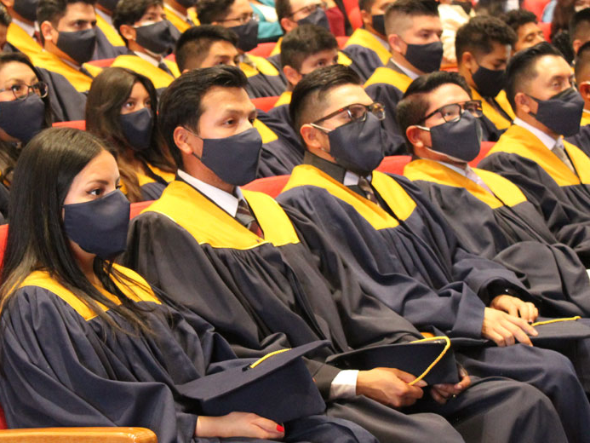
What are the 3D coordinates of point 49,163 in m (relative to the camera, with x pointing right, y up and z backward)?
(-0.53, 0.12, -2.19)

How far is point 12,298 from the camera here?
2081mm

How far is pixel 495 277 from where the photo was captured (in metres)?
3.01

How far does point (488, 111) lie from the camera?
5228 mm

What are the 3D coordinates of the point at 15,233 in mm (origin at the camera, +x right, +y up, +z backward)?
(-605, -25, -2190)

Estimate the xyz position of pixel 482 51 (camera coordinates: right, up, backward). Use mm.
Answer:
(916, 835, -5188)

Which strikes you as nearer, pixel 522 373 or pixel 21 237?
pixel 21 237

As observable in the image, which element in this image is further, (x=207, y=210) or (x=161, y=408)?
(x=207, y=210)

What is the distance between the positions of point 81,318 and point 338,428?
1.91ft

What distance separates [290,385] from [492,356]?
32.3 inches

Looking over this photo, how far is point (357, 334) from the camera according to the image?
267 cm

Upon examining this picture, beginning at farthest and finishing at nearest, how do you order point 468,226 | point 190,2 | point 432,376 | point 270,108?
1. point 190,2
2. point 270,108
3. point 468,226
4. point 432,376

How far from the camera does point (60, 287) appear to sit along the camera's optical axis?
2150mm

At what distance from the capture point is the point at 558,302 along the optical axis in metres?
3.05

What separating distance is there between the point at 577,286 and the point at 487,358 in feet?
1.78

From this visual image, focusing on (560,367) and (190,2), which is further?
(190,2)

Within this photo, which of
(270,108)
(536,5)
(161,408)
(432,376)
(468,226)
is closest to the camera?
(161,408)

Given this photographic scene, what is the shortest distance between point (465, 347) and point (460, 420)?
30 centimetres

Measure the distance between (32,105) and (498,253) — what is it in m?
1.61

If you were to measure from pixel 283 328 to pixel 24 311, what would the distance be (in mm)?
725

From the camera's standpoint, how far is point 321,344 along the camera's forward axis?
2.25m

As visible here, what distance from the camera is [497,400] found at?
98.0 inches

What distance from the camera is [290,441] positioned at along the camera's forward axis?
2.17 meters
